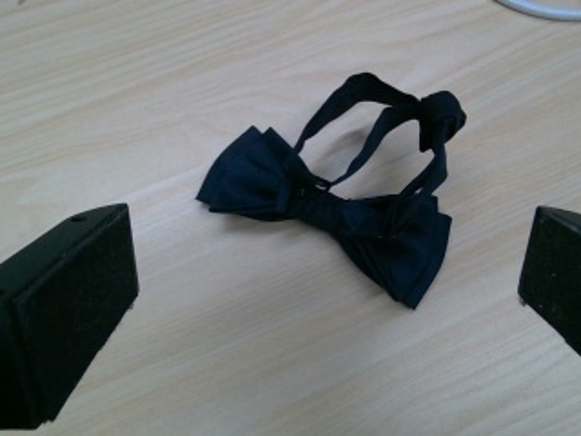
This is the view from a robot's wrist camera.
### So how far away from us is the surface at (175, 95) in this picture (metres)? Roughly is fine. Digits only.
0.22

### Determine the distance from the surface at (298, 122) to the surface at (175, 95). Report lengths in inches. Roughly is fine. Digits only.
3

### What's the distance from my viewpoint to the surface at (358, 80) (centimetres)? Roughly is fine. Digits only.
18

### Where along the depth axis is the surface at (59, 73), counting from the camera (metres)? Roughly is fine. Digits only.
0.22

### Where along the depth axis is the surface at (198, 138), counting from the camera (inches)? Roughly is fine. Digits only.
8

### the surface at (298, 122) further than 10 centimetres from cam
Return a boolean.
True

